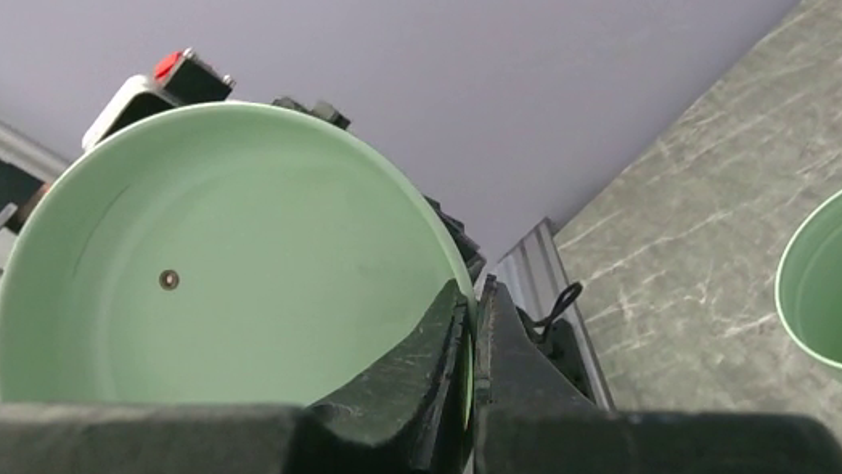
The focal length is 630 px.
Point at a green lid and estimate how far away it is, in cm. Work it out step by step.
Pixel: (232, 254)
Edge pixels: (13, 253), (458, 253)
Size in pixels = 458 - 13 = 445 px
True size: about 9.8 cm
Depth = focal length * true size / size in pixels = 630 * 9.8 / 445 = 13.9 cm
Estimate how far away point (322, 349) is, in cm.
15.8
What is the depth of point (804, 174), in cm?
55.0
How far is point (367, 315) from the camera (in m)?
0.15
